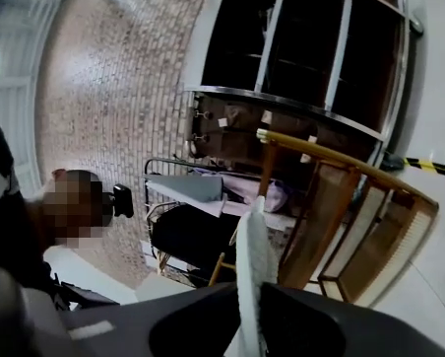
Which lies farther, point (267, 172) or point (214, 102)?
point (214, 102)

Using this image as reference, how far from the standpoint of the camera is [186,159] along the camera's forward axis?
1.243 metres

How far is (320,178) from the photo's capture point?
0.506 metres

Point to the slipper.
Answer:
[253, 271]

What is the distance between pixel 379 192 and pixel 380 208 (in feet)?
0.302

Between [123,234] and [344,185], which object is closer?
[344,185]

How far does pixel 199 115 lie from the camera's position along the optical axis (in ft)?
2.248

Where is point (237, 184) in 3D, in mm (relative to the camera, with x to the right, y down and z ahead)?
(78, 32, 768)

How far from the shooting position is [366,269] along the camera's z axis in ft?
1.405

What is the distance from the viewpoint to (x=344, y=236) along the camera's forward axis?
0.565 meters

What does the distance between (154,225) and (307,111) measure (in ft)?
3.898

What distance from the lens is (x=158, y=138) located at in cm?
127.5

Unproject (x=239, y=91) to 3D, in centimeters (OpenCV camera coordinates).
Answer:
(5.9, -35.6, 58.7)

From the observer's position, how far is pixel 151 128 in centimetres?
127.5

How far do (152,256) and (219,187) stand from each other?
158.9cm

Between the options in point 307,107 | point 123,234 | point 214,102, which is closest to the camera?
point 307,107

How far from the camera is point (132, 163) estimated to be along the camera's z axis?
4.636 ft

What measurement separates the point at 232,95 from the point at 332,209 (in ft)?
1.924

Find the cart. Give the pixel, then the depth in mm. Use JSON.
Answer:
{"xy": [360, 201], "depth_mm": 517}
